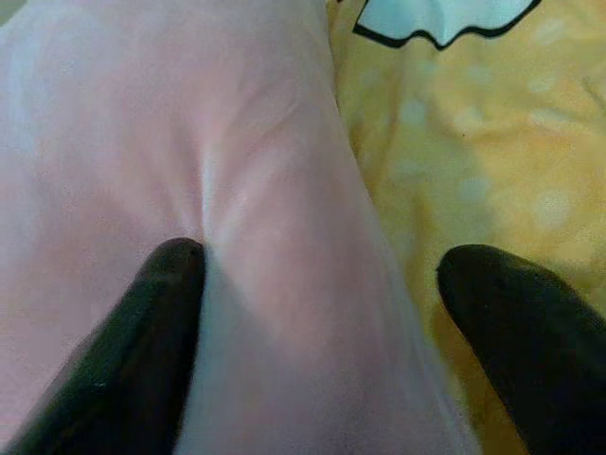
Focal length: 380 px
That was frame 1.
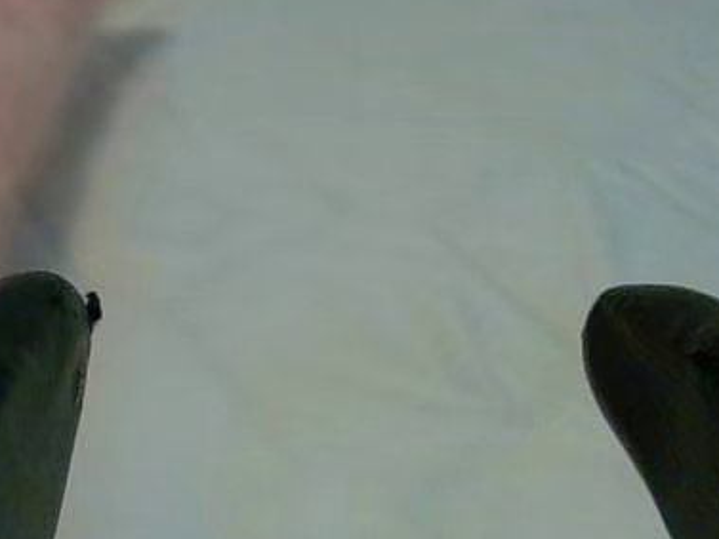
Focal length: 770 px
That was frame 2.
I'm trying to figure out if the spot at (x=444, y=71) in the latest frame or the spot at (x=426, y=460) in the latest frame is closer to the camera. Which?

spot at (x=426, y=460) in the latest frame

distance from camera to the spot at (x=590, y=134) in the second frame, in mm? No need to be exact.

398

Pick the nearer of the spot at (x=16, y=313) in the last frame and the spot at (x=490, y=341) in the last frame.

spot at (x=16, y=313) in the last frame

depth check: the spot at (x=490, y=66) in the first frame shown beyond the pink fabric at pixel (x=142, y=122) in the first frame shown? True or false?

True

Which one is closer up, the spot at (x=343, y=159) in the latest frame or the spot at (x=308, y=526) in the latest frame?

spot at (x=308, y=526) in the latest frame

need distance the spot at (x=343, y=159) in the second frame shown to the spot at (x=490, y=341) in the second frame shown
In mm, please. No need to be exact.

122

